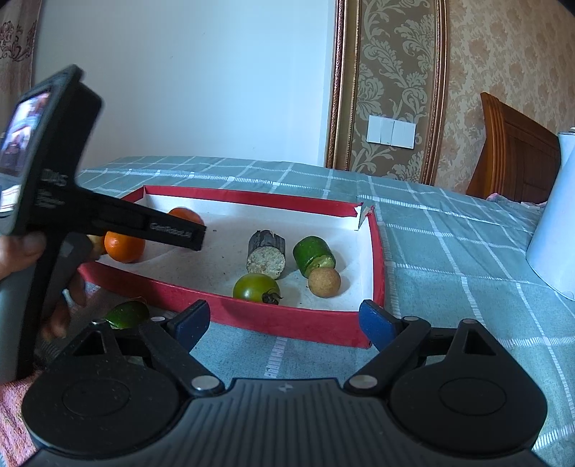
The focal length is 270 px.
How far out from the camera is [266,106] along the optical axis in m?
0.80

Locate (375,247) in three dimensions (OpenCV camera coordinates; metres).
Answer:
(0.085, 0.007, 0.242)

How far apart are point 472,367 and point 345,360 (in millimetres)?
121

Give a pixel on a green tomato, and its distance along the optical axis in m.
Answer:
[256,287], 0.183 m

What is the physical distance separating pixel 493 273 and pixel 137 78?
3.531 feet

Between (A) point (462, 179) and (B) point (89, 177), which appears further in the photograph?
(A) point (462, 179)

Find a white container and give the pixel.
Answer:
(553,223)

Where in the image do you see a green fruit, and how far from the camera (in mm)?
[128,314], 154 mm

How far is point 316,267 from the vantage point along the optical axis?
0.22m

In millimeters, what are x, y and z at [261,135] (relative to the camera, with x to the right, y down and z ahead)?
(-76, -343, 842)

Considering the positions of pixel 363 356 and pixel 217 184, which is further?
pixel 217 184

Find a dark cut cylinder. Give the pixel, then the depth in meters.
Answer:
(267, 252), 0.224 meters

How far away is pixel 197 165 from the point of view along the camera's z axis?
580 mm

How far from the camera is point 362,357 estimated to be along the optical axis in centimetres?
16.6

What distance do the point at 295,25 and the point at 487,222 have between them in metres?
0.79

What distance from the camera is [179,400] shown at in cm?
4.8

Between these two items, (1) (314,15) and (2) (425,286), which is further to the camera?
(1) (314,15)

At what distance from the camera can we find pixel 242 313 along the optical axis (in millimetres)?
170

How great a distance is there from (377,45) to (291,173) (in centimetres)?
54.2

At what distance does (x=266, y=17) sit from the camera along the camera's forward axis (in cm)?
64.5

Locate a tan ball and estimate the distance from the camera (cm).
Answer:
[324, 282], 20.8 cm

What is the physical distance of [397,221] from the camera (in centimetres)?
36.8
